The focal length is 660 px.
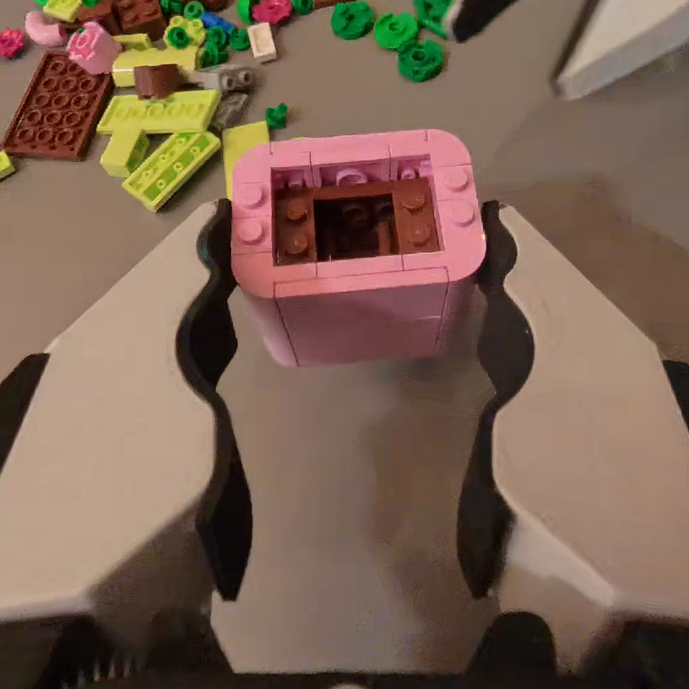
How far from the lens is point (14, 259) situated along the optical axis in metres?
0.22

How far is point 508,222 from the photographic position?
12.1cm

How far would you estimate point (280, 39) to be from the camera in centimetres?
23.8

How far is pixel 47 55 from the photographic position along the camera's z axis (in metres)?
0.25

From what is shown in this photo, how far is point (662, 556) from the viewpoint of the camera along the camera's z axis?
68mm

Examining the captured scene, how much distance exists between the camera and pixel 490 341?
107 mm

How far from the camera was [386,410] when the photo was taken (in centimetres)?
18.2

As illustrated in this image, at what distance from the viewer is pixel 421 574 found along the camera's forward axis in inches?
6.57
